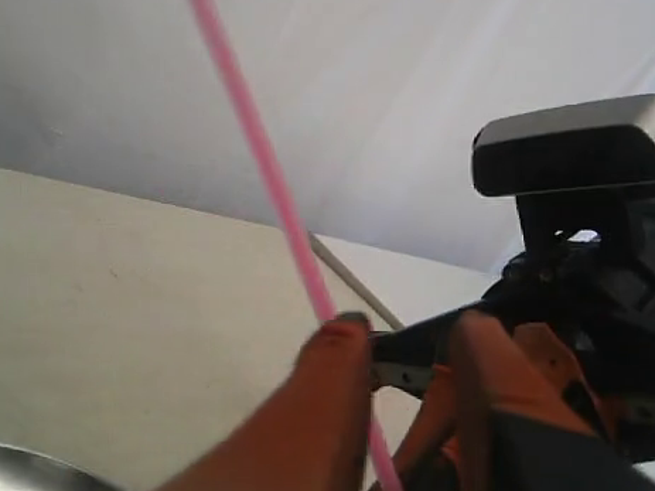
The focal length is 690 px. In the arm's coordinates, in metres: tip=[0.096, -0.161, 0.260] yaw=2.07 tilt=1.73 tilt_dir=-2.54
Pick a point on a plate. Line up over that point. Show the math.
Plate: at (17, 490)
Where the gripper would land: below the image
Gap right in the image ≈ -0.075 m
Gap up in the image ≈ 0.254 m
Image right, in the arm's axes = (cos(yaw), sin(yaw)) = (cos(2.07), sin(2.07)) = (-0.479, 0.878)
Image up, in the arm's axes = (-sin(yaw), cos(yaw)) = (-0.878, -0.479)
Move = gap right × image right + gap up × image up = -0.075 × (-0.479, 0.878) + 0.254 × (-0.878, -0.479) = (-0.187, -0.188) m
Goal = tip + move = (0.096, -0.161) + (-0.187, -0.188) = (-0.091, -0.349) m
Distance to move = √((-0.187)² + (-0.188)²) = 0.265 m
Lined up before moving (within 0.02 m)? 0.265 ≥ 0.02, so no
